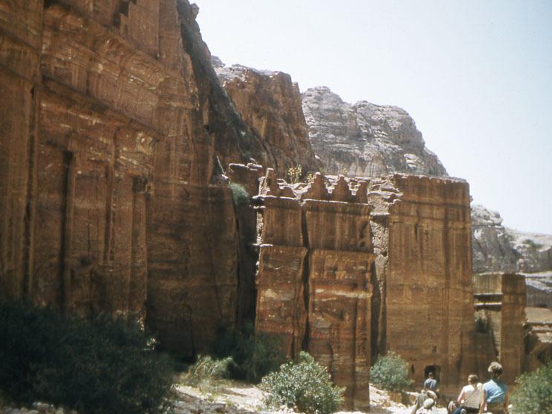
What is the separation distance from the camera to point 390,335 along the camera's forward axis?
107 ft

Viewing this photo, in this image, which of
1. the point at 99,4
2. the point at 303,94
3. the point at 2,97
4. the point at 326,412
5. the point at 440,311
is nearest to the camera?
the point at 2,97

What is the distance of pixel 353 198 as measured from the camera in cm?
2722

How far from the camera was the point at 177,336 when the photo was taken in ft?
78.1

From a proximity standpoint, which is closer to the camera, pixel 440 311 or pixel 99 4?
pixel 99 4

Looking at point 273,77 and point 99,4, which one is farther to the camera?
point 273,77

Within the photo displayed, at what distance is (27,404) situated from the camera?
982 centimetres

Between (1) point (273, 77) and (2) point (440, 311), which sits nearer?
(2) point (440, 311)

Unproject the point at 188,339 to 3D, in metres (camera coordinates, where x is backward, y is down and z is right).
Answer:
(-24.06, 3.63, -2.40)

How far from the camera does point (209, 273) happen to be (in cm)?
2490

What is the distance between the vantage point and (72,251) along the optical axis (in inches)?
574

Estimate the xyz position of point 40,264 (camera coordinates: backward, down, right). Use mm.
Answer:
(-13772, 906, -3710)

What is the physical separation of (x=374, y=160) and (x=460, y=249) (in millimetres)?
37857

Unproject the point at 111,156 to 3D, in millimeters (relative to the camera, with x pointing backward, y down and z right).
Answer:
(-15696, -900, -2957)

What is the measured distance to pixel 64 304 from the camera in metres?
14.2

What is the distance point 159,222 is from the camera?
23.8 m

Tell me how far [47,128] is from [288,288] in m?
12.7

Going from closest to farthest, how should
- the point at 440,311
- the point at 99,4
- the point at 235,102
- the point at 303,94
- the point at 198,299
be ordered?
the point at 99,4 → the point at 198,299 → the point at 440,311 → the point at 235,102 → the point at 303,94

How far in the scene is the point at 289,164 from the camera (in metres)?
41.4

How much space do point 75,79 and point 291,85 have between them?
107ft

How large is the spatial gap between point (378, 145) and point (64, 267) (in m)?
64.1

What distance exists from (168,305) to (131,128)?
8461 millimetres

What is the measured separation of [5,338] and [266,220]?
1574 centimetres
